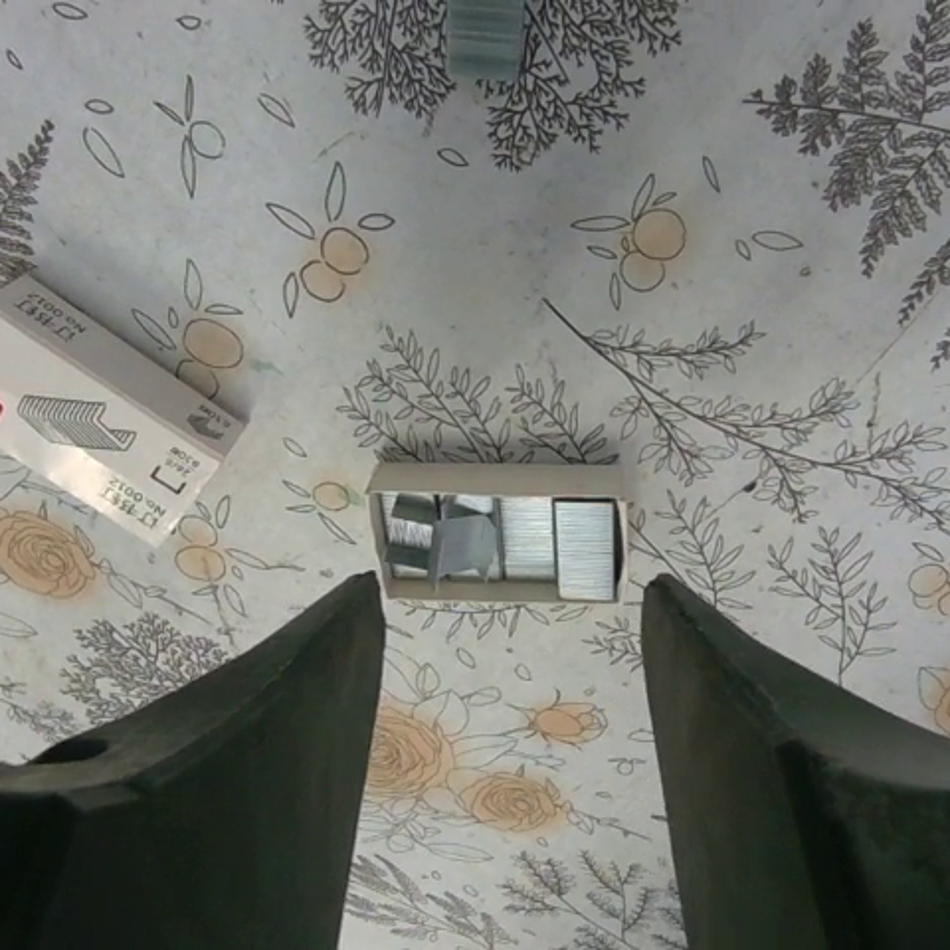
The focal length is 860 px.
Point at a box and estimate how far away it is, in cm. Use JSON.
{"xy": [54, 390], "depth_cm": 17.1}
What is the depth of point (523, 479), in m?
0.186
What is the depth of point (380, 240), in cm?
16.6
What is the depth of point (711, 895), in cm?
9.9
